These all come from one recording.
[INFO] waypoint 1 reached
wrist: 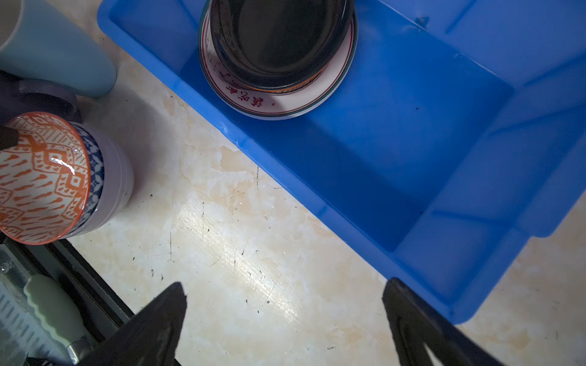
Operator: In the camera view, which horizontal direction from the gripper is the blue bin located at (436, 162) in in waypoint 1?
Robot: right
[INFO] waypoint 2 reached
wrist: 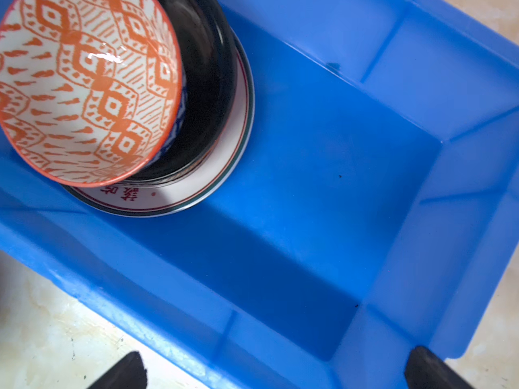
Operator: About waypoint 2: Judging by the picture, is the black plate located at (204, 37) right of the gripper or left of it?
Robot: left
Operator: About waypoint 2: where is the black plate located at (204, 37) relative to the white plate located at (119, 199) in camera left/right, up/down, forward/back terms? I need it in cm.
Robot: right: 7.5 cm, up: 11.1 cm and back: 2.1 cm
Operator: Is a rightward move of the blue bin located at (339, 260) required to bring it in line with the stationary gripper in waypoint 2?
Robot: nope
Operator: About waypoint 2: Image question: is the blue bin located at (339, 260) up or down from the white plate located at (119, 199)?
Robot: down
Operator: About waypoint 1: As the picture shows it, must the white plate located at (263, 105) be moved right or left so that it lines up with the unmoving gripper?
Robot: right
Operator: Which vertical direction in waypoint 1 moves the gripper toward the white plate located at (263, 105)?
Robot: up
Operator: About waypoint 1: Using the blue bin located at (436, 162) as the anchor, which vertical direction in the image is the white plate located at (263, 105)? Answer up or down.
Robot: up
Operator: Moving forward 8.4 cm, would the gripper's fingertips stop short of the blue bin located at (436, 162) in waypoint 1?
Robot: yep
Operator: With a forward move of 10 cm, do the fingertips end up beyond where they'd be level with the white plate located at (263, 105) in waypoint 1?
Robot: nope
